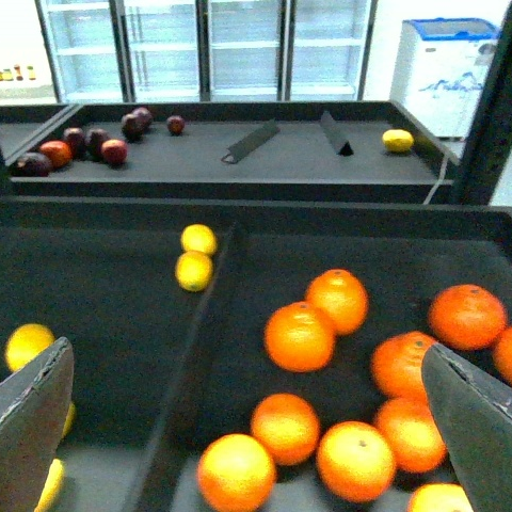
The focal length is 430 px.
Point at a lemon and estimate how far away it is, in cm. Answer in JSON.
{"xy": [194, 264], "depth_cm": 75.4}
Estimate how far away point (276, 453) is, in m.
0.46
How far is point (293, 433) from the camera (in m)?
0.46
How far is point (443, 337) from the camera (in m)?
0.62
